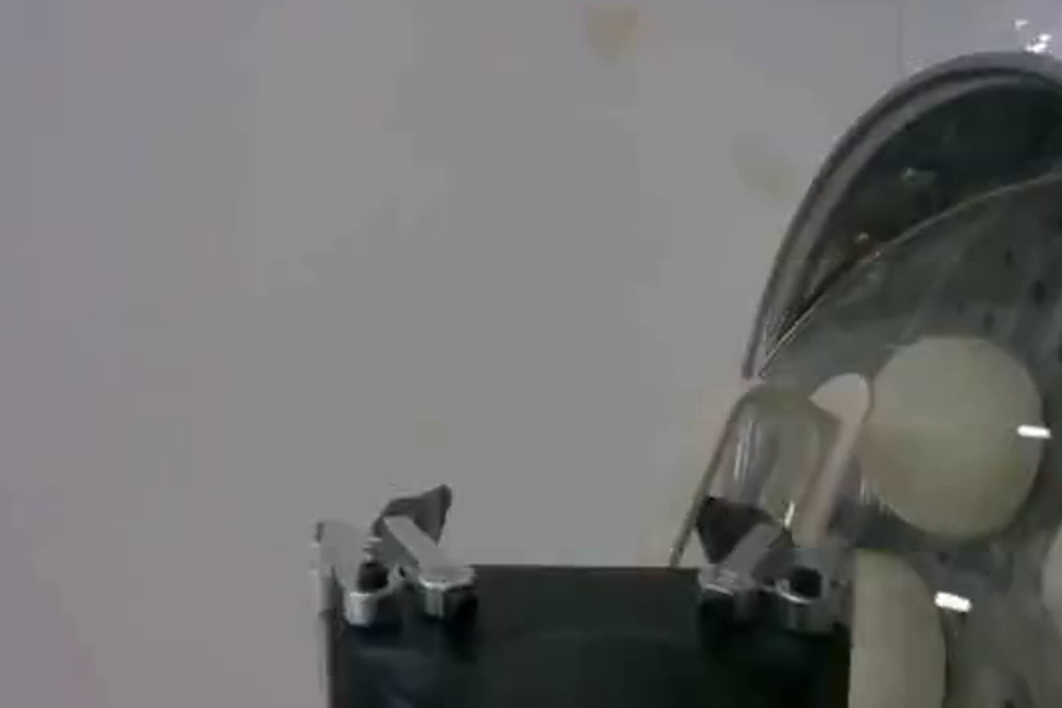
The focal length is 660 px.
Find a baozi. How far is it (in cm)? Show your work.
Pixel: (953, 433)
Endpoints: (930, 533), (974, 338)
Size in the image = √((974 - 930)² + (533 - 338)²) = 200 px
True size ≈ 7.6 cm
Depth = focal length × true size / size in the image = 660 × 7.6 / 200 = 25.1 cm
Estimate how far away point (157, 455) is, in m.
0.580
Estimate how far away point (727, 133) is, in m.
0.675
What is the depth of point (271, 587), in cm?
54.5
